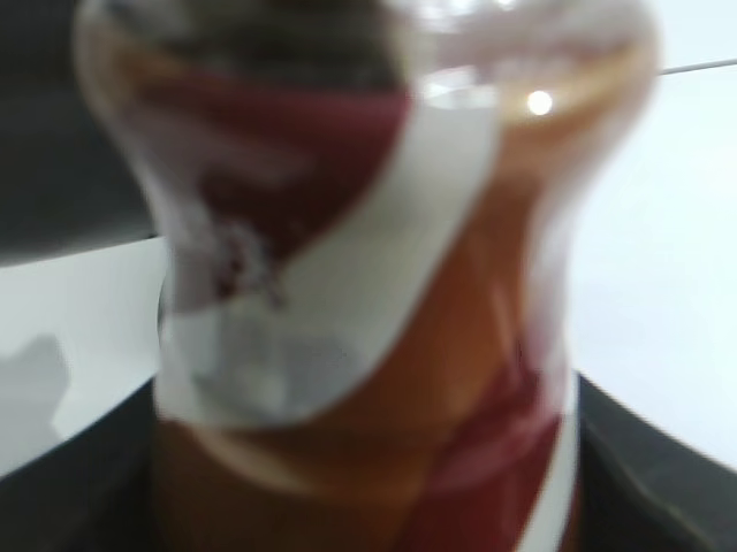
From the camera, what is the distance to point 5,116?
0.400 ft

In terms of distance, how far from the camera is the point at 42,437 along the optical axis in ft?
0.574

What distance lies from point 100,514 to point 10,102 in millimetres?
95

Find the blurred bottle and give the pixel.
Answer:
[380, 299]

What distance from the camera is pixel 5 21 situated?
0.387 feet

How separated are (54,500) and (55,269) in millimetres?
147

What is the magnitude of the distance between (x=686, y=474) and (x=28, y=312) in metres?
0.180

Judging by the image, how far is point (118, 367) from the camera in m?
0.214

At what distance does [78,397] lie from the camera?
0.193 meters

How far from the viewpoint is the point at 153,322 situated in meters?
0.242

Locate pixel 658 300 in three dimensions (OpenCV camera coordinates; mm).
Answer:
(132, 21, 261)

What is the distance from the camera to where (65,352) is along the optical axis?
0.190 meters

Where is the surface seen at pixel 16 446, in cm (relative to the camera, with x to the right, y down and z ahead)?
(-10.3, 5.6, 16.5)

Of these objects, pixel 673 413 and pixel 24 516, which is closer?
pixel 24 516

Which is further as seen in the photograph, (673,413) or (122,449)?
(673,413)

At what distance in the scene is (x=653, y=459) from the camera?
2.86 inches

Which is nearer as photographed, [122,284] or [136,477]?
[136,477]

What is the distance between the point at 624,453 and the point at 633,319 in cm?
20.4
